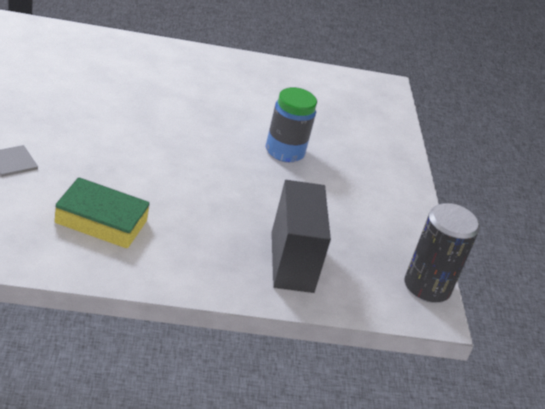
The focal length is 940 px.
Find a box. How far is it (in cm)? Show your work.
Location: (300, 236)
Edges: (293, 290), (308, 182)
Span in pixels = sqrt((308 - 293)^2 + (290 - 182)^2) = 109 px
True span ≈ 14.1 cm
Distance from the camera = focal length * true span / span in pixels = 940 * 14.1 / 109 = 121.6 cm
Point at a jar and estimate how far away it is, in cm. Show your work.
Location: (291, 124)
Edges: (282, 161), (300, 87)
Span in pixels = sqrt((300 - 282)^2 + (161 - 87)^2) = 76 px
True span ≈ 11.2 cm
Distance from the camera = focal length * true span / span in pixels = 940 * 11.2 / 76 = 138.5 cm
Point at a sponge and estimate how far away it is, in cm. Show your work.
Location: (101, 212)
Edges: (60, 197), (142, 226)
Span in pixels = sqrt((142 - 60)^2 + (226 - 197)^2) = 87 px
True span ≈ 11.0 cm
Distance from the camera = focal length * true span / span in pixels = 940 * 11.0 / 87 = 118.9 cm
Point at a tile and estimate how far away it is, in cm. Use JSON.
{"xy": [16, 161], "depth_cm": 128.0}
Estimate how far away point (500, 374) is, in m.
2.35
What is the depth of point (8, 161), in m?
1.28
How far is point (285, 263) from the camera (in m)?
1.17
